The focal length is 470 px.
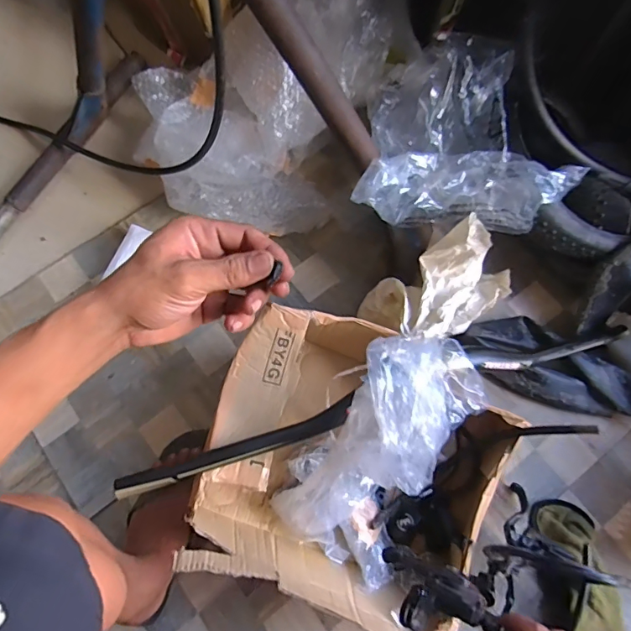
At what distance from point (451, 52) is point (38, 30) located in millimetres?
869

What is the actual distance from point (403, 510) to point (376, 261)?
0.391 meters

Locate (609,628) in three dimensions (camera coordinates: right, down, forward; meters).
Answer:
(0.388, 0.413, 0.619)

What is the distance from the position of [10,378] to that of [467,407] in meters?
0.474

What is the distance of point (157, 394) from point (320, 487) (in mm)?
327

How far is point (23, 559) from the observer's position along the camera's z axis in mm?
264

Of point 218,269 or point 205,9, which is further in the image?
point 205,9

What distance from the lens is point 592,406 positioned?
2.343 ft

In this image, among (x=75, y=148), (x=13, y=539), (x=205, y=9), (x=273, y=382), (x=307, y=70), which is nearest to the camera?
(x=13, y=539)

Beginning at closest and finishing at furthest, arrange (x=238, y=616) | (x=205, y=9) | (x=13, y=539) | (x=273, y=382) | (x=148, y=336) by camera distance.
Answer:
(x=13, y=539) → (x=148, y=336) → (x=273, y=382) → (x=238, y=616) → (x=205, y=9)

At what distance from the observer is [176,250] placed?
329 millimetres

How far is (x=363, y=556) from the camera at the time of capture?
61.2cm

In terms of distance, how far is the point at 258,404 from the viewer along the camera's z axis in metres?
0.583

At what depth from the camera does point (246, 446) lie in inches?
21.19

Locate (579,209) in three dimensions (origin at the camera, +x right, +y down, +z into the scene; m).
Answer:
(0.394, -0.158, 0.700)

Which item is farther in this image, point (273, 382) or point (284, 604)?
point (284, 604)

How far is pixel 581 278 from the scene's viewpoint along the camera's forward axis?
0.728 m

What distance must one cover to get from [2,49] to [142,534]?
100.8cm

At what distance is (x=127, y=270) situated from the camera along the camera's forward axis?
322 mm

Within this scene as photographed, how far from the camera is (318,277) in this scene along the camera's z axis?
0.795m

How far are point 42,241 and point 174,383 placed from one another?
1.221 ft

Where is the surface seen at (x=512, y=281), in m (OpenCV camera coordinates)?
(0.329, -0.057, 0.784)

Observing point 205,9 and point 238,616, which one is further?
point 205,9
